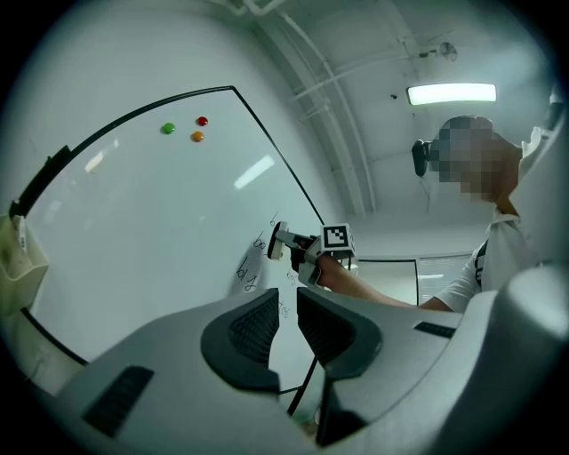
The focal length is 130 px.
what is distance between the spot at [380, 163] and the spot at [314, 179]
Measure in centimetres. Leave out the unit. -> 134.0
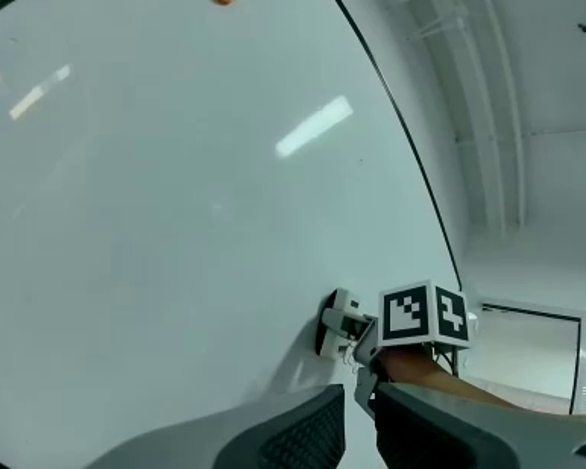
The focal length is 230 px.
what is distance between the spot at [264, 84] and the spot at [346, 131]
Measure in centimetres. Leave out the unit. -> 16.4
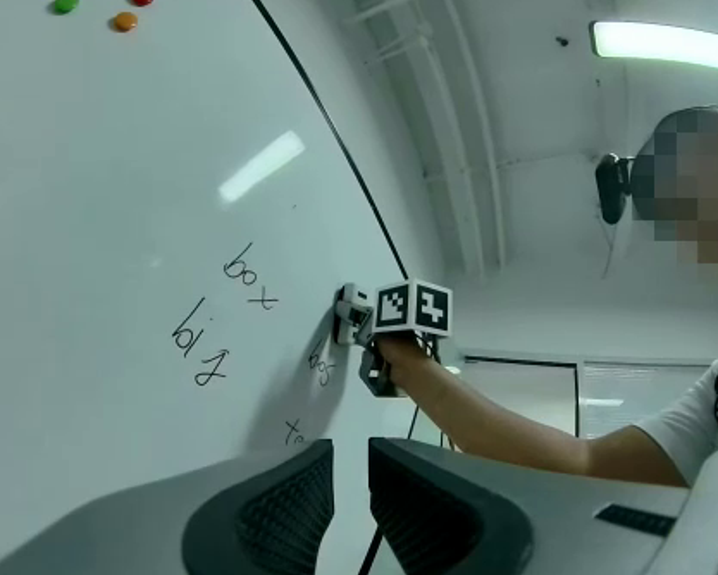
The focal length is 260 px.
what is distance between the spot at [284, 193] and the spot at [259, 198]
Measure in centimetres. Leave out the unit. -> 5.2
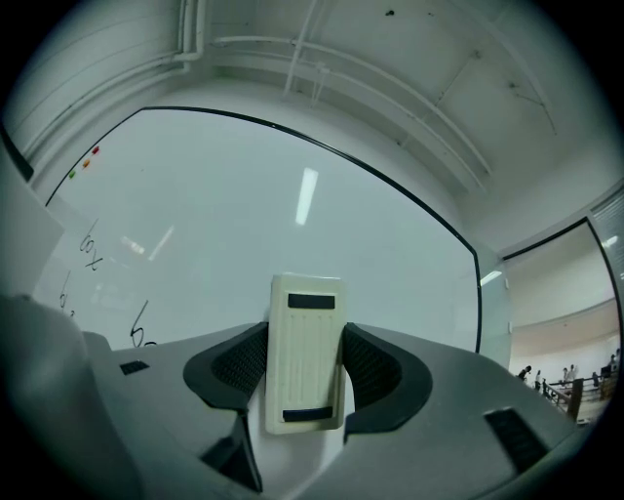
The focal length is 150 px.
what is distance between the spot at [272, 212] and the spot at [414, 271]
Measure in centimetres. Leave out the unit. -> 21.2
